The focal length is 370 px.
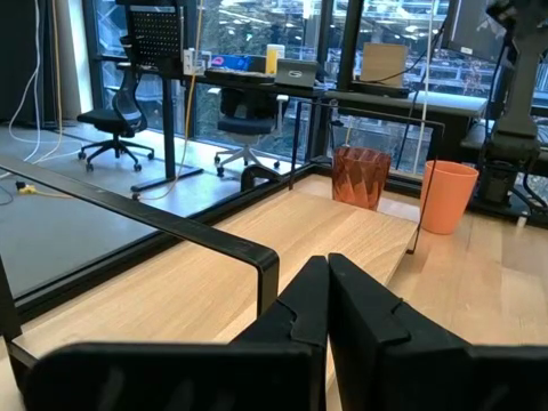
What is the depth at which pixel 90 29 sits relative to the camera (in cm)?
414.1

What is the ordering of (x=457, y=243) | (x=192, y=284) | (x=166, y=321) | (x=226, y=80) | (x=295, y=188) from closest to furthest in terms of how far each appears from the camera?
1. (x=166, y=321)
2. (x=192, y=284)
3. (x=457, y=243)
4. (x=295, y=188)
5. (x=226, y=80)

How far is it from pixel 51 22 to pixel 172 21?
2.378 metres

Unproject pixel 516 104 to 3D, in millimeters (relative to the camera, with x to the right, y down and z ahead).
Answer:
(423, -176, 619)

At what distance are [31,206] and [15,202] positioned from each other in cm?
14.7

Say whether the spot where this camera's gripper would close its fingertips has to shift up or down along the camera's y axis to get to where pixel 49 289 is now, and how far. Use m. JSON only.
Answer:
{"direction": "down", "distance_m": 0.056}

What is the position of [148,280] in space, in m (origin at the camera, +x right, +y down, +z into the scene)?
(-0.110, 0.066, 0.332)

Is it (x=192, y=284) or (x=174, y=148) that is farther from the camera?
(x=174, y=148)

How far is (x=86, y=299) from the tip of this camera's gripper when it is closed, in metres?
0.316

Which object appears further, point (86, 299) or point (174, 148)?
point (174, 148)

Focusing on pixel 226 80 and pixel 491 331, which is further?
pixel 226 80

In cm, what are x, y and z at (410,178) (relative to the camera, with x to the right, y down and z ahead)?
(30.9, -6.1, 81.9)

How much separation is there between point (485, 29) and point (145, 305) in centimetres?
100.5

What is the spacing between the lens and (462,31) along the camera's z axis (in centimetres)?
85.5

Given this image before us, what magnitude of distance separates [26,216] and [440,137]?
261.3 centimetres

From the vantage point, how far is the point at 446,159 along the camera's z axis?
1054 millimetres

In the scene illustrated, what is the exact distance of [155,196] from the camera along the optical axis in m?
3.004

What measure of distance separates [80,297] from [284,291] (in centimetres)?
33.9

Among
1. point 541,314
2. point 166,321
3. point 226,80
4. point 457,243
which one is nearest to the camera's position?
point 166,321

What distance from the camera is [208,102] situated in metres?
3.647

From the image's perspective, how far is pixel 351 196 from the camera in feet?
1.816

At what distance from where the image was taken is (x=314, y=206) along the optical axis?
52.4 cm

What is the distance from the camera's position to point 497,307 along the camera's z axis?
1.363 feet

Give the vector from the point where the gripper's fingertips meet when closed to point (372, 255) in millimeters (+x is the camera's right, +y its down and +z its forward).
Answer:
(94, 35, 297)

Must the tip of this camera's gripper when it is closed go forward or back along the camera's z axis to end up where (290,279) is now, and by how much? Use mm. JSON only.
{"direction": "forward", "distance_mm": 241}

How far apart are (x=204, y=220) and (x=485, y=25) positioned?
85.5 cm

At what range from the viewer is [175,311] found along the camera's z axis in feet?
0.966
